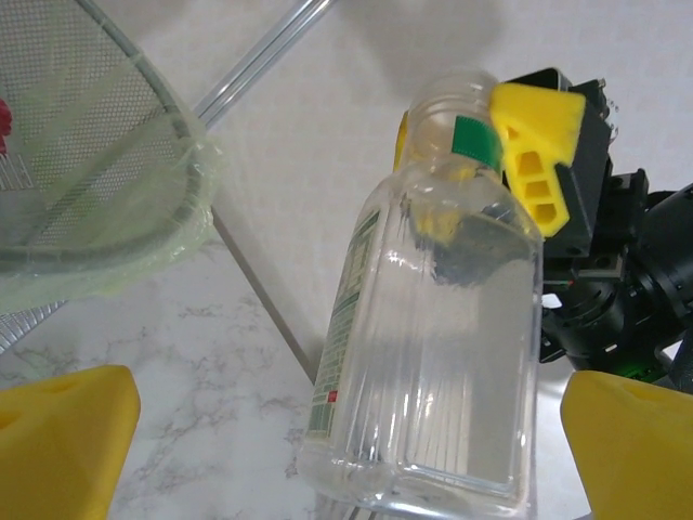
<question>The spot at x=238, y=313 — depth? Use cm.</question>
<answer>69.2 centimeters</answer>
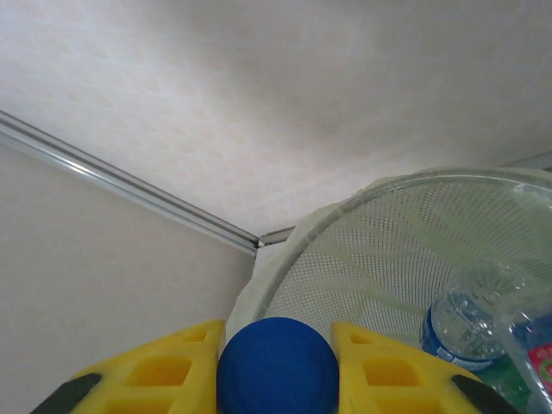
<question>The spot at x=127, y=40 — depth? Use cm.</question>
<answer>38.6 centimeters</answer>
